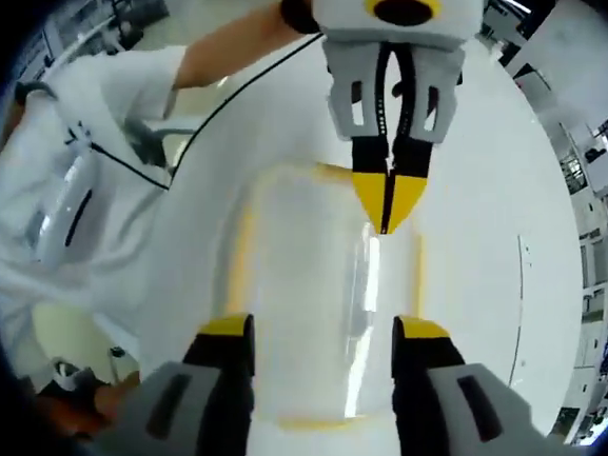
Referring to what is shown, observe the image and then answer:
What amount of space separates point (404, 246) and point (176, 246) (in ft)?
0.809

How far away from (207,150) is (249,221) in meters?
0.110

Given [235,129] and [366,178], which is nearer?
[366,178]

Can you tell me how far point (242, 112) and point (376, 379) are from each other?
361 millimetres

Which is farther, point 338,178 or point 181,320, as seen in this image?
point 338,178

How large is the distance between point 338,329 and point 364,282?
0.175ft

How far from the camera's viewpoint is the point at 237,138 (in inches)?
9.79

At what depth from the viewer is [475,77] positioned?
423 mm

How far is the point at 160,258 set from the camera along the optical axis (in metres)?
0.199

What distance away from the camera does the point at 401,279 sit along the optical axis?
8.59 inches

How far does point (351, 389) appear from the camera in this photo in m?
0.180

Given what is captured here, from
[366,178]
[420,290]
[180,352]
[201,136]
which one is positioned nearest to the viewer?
[366,178]

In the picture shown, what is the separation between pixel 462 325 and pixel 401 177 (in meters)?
0.227

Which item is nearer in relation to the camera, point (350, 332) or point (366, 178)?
point (366, 178)

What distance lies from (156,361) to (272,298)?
15.7 cm

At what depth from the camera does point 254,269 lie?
208mm

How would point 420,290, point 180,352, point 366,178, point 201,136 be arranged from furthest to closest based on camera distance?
point 201,136
point 420,290
point 180,352
point 366,178

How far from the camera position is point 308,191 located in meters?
0.237

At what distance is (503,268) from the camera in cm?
23.5

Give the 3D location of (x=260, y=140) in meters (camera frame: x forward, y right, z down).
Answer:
(0.250, -0.054, -0.105)

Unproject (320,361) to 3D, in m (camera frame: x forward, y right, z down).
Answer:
(0.188, 0.014, 0.131)

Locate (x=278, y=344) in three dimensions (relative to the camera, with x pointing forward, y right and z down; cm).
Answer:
(18.9, -2.6, 11.1)

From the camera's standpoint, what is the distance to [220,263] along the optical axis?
8.12 inches
